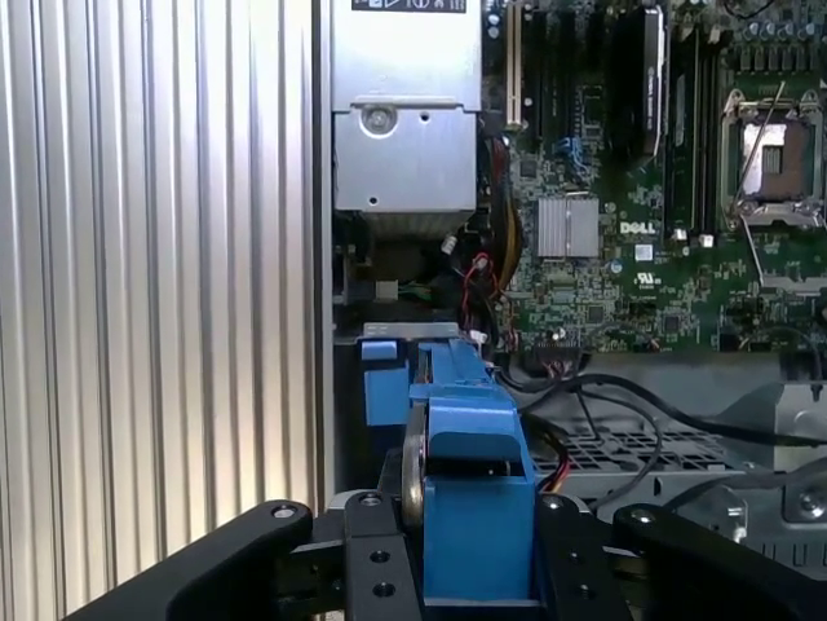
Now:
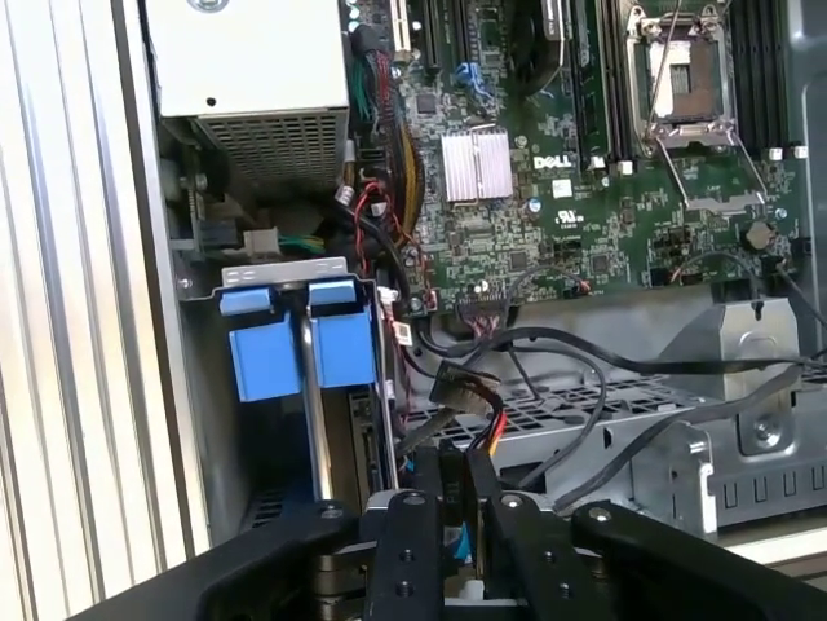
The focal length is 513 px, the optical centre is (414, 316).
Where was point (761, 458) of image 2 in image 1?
[803, 527]
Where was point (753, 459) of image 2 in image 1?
[796, 527]
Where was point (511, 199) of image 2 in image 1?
[595, 259]
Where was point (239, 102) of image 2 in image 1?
[394, 202]
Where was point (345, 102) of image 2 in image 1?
[473, 206]
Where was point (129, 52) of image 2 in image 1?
[320, 162]
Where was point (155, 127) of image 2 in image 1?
[331, 216]
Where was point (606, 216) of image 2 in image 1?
[683, 281]
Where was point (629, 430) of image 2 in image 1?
[678, 483]
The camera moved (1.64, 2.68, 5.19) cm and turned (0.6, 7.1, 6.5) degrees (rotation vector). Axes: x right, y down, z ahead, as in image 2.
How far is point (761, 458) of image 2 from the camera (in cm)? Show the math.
Same point in image 1: (803, 527)
Lens distortion: small
Corrected for the turn = (803, 527) rotated by (-0.6, -7.1, -6.5) degrees = (732, 477)
Disparity in x = 732 - 761 = -29 px
Pixels from centre = 732 - 414 = 318 px
Depth = (focal length * move right - pixels from centre * move ahead) / disparity = (513 * 1.64 - 318 * 5.19) / (-29) = (841.32 - 1650.42) / (-29) = -809.1 / (-29) = 27.9 cm
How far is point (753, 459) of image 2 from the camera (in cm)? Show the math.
Same point in image 1: (796, 527)
Lens distortion: small
Corrected for the turn = (796, 527) rotated by (-0.6, -7.1, -6.5) degrees = (726, 478)
Disparity in x = 726 - 753 = -27 px
Pixels from centre = 726 - 414 = 312 px
Depth = (focal length * move right - pixels from centre * move ahead) / disparity = (513 * 1.64 - 312 * 5.19) / (-27) = (841.32 - 1619.28) / (-27) = -777.96 / (-27) = 28.8 cm
